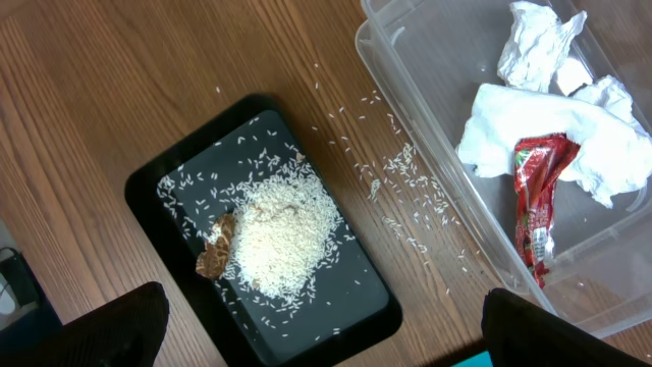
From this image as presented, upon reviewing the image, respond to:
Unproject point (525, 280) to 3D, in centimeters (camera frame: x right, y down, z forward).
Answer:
(15.0, 7.2, 24.8)

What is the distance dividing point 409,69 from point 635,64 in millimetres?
211

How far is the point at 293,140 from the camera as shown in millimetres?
352

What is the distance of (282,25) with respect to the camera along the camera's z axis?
346mm

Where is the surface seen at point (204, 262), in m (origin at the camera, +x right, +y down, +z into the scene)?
(-0.128, 0.081, 0.343)

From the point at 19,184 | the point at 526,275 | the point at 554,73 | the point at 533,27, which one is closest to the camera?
the point at 526,275

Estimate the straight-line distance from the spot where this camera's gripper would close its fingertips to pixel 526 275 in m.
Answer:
0.213

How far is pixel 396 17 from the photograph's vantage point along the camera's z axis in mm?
329

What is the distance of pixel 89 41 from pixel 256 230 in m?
0.284

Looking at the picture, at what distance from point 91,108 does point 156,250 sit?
181 mm

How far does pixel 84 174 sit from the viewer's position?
1.247 ft

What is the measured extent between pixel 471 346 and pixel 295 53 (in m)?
0.363

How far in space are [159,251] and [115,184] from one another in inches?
3.95

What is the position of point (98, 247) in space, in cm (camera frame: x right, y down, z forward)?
(-26.9, 7.3, 38.5)

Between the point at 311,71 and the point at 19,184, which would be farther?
the point at 19,184

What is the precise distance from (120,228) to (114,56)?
7.66 inches

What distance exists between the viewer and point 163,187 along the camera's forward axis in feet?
1.218

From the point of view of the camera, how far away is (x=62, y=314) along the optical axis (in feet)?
1.302

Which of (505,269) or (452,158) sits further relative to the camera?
(505,269)

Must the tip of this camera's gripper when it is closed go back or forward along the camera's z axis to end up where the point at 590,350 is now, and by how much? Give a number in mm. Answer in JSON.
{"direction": "back", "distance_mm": 34}

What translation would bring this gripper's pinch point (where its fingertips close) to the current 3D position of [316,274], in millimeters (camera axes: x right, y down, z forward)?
(-11, 64, 265)

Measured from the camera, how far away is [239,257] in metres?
0.366

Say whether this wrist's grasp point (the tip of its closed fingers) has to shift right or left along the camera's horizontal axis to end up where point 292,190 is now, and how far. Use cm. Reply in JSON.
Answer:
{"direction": "left", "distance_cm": 3.6}

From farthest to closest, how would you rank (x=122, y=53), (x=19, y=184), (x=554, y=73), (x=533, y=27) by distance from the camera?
(x=19, y=184) → (x=122, y=53) → (x=554, y=73) → (x=533, y=27)

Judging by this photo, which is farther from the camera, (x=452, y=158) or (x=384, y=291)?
(x=384, y=291)

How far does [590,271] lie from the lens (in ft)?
1.029

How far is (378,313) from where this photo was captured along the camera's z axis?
35.9 centimetres
